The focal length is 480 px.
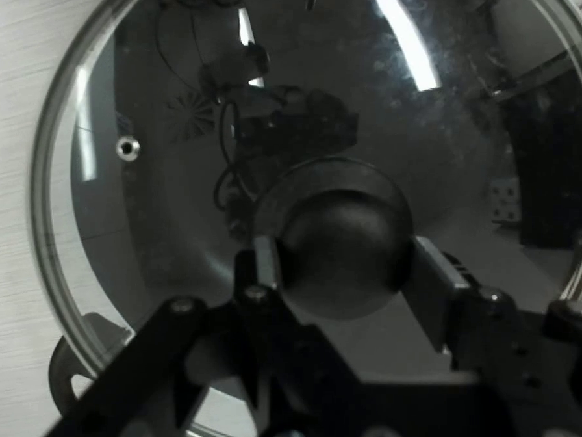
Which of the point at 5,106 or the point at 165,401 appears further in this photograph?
the point at 5,106

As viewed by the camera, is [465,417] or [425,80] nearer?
[465,417]

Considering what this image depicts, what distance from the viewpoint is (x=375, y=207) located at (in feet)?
0.529

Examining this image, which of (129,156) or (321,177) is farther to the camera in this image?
(129,156)

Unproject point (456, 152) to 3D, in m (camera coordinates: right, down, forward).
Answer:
(0.071, -0.028, 0.211)

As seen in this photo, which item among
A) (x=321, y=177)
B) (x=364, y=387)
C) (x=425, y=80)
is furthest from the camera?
(x=425, y=80)

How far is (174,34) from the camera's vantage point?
19.4 centimetres

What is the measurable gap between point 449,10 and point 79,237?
0.615 ft

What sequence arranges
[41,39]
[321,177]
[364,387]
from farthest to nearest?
[41,39] → [321,177] → [364,387]

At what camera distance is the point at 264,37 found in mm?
196

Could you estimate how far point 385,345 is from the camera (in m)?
0.233

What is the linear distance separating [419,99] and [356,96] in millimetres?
26

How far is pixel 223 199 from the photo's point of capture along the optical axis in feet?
0.696

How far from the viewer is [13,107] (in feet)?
1.079

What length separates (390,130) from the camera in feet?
0.680

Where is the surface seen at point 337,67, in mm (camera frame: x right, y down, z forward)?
(19, -63, 200)

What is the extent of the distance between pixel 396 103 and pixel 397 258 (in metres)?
0.075

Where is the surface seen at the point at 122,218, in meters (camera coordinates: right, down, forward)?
(-0.078, 0.000, 0.214)

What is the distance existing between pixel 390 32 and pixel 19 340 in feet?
1.240

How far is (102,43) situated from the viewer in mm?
194

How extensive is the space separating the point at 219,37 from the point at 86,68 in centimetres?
5.9

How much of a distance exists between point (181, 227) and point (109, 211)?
0.034m

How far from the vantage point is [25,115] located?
1.085 ft
